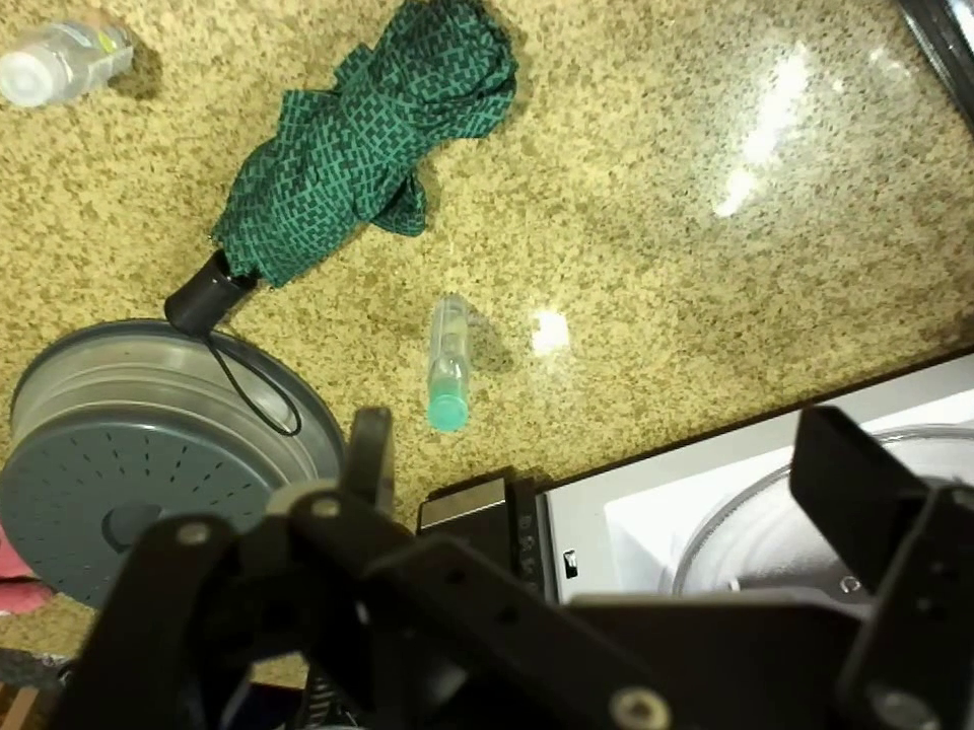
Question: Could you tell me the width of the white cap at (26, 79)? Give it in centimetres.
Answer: ~3.0cm

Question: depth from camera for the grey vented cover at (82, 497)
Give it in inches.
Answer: ~20.2in

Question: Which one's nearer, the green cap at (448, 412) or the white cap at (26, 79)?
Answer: the white cap

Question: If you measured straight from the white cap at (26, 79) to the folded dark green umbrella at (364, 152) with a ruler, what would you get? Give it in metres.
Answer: ~0.160m

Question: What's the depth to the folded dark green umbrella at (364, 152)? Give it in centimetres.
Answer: ~39.8cm

